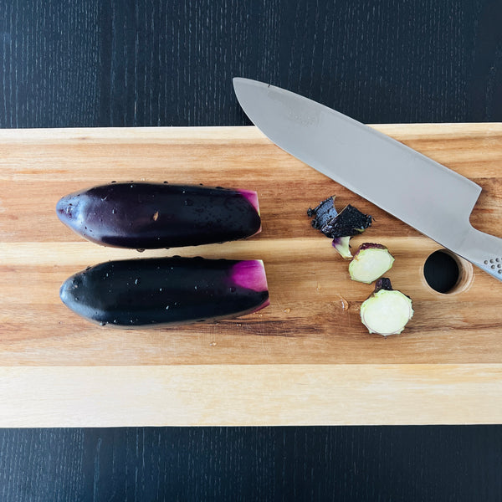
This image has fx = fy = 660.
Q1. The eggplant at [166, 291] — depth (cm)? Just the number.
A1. 48.3

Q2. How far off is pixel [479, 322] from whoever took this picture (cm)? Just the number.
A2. 51.7

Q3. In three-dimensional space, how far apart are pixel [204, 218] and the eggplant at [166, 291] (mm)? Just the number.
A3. 60

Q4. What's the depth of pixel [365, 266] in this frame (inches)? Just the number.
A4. 19.8

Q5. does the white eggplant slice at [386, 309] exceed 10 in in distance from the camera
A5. Yes

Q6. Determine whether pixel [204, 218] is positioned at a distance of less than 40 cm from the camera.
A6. No

